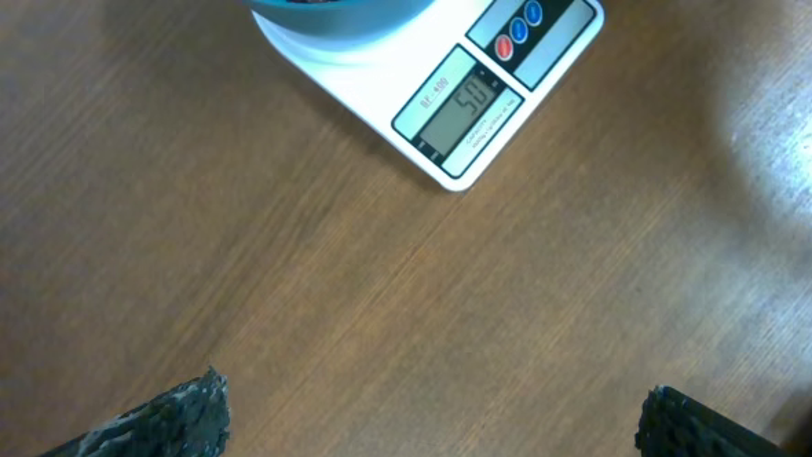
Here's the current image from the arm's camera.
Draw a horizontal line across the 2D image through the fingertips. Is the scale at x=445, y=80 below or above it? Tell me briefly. The scale at x=445, y=80 appears above the fingertips in the 2D image.
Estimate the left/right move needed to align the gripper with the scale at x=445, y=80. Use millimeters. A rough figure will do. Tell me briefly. Estimate: 3 mm to the right.
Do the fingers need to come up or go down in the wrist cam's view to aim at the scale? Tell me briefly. Needs to go up.
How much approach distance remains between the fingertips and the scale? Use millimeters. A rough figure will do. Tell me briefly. Still 227 mm.
